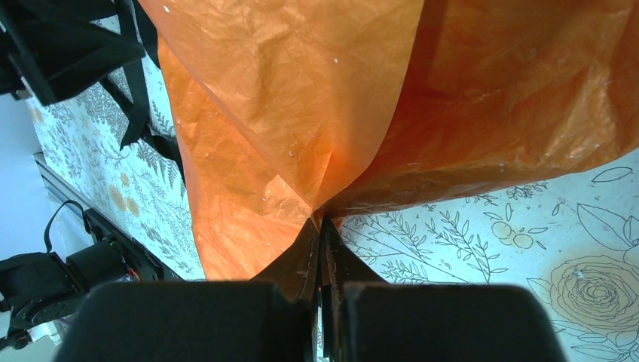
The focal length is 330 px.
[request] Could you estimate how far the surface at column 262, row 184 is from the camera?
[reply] 17.1 centimeters
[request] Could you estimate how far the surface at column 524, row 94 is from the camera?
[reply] 13.2 centimeters
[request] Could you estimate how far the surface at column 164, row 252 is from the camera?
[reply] 41.2 centimeters
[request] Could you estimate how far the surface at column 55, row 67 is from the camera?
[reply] 21.7 centimeters
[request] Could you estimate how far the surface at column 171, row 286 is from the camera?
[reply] 3.3 centimeters
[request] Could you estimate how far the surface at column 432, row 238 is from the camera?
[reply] 18.6 centimeters
